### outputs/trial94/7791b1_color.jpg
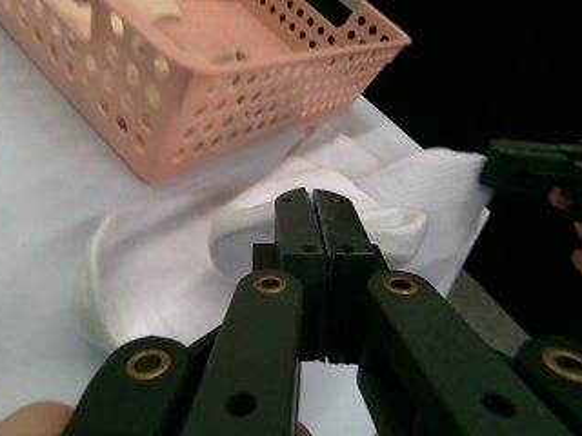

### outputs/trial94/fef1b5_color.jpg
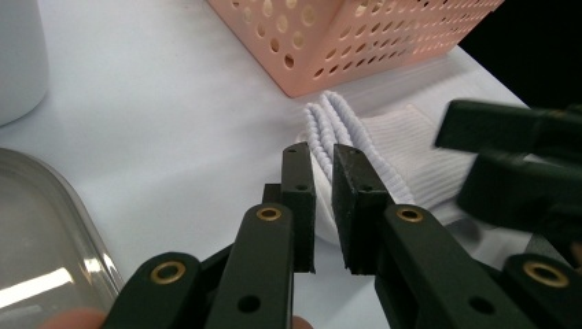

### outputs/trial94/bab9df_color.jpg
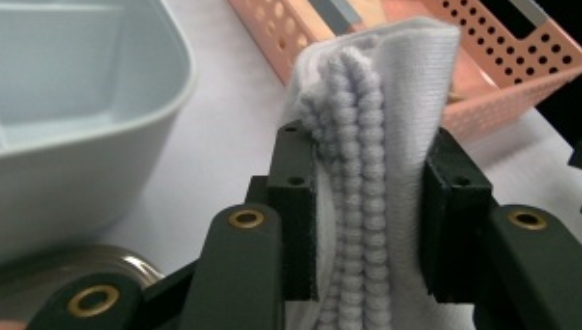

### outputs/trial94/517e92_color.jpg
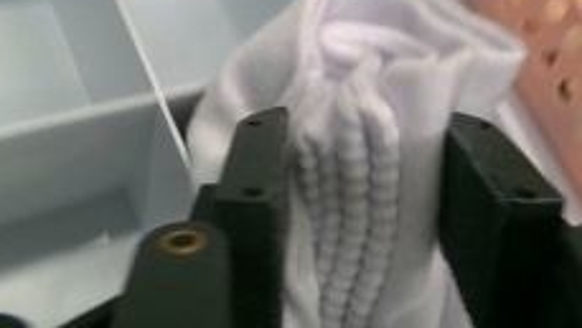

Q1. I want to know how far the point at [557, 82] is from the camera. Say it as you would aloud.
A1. twenty-two centimetres

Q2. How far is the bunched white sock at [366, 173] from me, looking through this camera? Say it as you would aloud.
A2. nine centimetres

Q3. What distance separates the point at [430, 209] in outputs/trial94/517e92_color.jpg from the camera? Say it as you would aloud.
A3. ten centimetres

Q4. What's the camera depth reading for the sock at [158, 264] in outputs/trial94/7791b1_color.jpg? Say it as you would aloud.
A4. nineteen centimetres

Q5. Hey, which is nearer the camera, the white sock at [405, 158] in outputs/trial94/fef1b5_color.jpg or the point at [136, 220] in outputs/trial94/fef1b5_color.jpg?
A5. the point at [136, 220] in outputs/trial94/fef1b5_color.jpg

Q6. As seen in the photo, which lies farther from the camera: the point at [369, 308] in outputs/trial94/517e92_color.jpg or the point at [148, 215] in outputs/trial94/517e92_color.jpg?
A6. the point at [148, 215] in outputs/trial94/517e92_color.jpg

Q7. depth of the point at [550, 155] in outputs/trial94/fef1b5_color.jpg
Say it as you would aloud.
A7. twelve centimetres

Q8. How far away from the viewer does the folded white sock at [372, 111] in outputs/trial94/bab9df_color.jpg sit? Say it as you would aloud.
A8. nine centimetres

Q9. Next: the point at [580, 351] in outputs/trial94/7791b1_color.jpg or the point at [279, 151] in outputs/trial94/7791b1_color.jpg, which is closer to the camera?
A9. the point at [580, 351] in outputs/trial94/7791b1_color.jpg

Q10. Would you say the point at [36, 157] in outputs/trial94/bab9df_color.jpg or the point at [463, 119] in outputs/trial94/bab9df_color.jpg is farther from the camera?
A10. the point at [463, 119] in outputs/trial94/bab9df_color.jpg

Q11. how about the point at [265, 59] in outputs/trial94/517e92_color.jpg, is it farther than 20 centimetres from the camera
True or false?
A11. false

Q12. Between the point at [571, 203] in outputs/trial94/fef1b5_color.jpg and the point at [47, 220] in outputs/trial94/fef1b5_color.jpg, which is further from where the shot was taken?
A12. the point at [47, 220] in outputs/trial94/fef1b5_color.jpg

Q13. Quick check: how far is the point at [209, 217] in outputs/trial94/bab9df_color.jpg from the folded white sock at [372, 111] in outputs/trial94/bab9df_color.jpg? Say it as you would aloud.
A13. fourteen centimetres

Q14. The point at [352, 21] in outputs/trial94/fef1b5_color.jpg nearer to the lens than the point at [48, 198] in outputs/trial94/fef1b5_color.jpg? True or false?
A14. false

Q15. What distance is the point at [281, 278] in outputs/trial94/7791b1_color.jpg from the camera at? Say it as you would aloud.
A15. eight centimetres

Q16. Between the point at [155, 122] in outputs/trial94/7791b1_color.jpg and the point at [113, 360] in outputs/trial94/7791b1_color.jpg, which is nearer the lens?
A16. the point at [113, 360] in outputs/trial94/7791b1_color.jpg

